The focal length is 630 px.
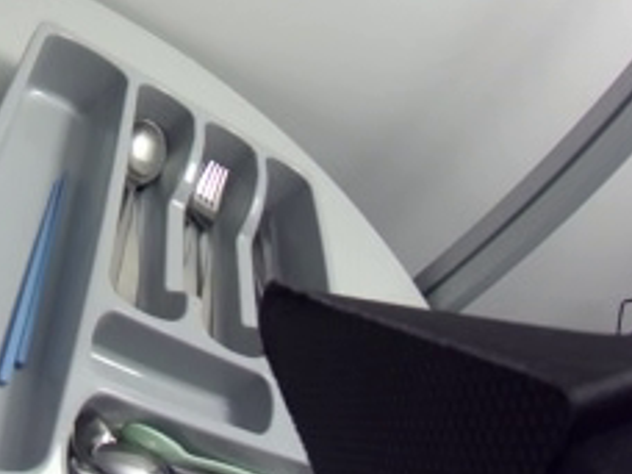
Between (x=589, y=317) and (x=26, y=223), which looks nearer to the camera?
(x=26, y=223)

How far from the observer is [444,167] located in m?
0.952

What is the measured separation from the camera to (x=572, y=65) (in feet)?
2.867

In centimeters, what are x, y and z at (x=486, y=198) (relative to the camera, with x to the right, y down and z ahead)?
(28.3, -5.3, 100.9)

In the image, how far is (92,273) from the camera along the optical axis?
13.01 inches

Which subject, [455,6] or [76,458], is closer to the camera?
[76,458]

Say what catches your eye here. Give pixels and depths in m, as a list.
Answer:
- spoon (145, 170): 0.483 m
- fork (203, 212): 0.515 m

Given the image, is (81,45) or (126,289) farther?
(81,45)

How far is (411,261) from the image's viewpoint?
1.080 metres

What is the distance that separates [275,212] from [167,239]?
0.563 ft

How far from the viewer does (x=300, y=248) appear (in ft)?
1.775

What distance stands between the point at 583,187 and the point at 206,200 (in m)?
0.432

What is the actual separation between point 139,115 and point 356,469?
1.508 ft

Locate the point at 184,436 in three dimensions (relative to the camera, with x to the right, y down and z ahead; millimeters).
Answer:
(-66, 111, 333)

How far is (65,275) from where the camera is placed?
1.165 feet

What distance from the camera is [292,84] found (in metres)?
0.811

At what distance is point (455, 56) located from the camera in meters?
0.829

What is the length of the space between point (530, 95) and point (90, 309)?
2.517ft
